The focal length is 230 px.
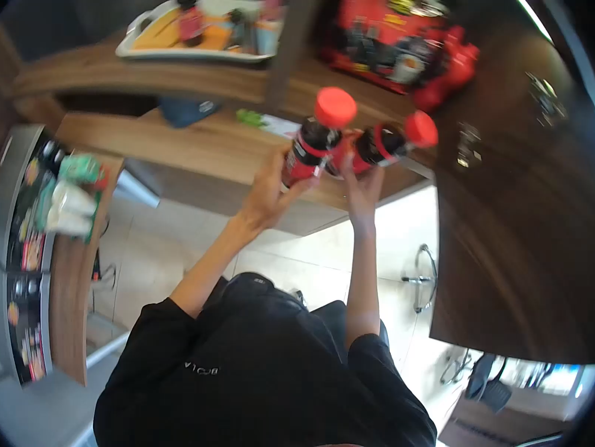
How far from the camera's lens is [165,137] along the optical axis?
2.269ft

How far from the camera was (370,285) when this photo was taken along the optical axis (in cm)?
37.3

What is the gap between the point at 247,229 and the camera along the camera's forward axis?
1.078ft

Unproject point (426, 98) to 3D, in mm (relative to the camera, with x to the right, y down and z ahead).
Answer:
(305, -286, 407)

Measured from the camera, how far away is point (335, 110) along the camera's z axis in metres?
0.172

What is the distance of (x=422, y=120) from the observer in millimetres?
188

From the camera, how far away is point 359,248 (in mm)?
369

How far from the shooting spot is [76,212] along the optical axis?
50.0cm

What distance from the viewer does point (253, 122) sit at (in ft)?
2.450

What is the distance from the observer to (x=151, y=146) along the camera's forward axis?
26.46 inches

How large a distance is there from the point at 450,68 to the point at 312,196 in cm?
60.1

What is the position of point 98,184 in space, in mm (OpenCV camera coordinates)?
(-680, -135, 555)

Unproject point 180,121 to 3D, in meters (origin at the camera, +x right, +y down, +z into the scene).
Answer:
(-0.426, -0.377, 0.699)

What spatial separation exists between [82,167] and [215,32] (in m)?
0.582
